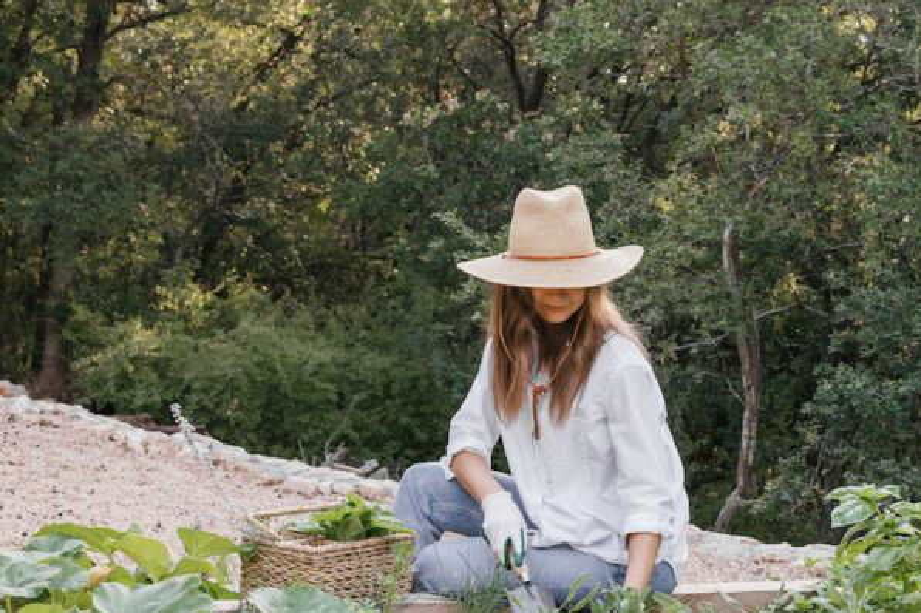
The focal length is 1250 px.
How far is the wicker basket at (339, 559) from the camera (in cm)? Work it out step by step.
Edges: (252, 539), (411, 559)
Real size ≈ 35.4 cm
Size in pixels = √((411 - 252)² + (559 - 539)²) = 160 px
Distance from the camera = focal length × real size / size in pixels = 1250 × 35.4 / 160 = 276.6 cm
